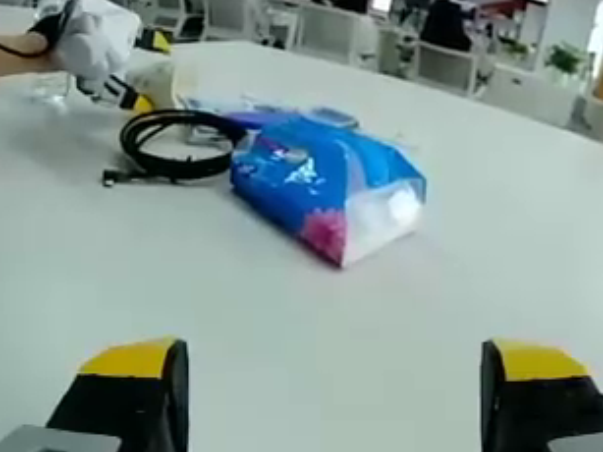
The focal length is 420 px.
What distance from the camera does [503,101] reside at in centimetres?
294.3

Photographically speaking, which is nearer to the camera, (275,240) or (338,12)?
(275,240)

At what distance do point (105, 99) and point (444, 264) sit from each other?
0.387 m

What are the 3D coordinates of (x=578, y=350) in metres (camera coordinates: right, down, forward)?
(0.184, 0.093, 0.230)

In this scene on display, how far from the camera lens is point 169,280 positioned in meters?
0.250

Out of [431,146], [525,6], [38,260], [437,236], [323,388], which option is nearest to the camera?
[323,388]

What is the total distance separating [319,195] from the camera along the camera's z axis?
0.300 meters

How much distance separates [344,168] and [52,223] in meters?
0.223

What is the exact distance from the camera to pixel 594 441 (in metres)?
0.057

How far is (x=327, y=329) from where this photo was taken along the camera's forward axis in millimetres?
236

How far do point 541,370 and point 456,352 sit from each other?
0.149 meters

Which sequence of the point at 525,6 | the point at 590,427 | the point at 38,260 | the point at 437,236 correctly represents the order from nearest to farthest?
the point at 590,427 → the point at 38,260 → the point at 437,236 → the point at 525,6

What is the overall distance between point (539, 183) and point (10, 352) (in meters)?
0.602

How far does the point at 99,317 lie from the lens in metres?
0.209

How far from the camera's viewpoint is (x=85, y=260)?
24.5 centimetres

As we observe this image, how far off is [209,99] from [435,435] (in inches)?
22.08

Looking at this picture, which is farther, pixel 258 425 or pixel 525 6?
pixel 525 6

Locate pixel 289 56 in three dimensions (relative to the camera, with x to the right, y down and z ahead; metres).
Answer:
(-0.037, -0.487, 1.132)

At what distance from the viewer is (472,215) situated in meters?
0.396

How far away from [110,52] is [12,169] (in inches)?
5.70

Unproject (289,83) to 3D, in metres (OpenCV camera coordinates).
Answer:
(-0.025, -0.281, 0.794)

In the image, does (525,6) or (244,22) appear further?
(525,6)

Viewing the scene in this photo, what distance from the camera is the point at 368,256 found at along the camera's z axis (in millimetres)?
308
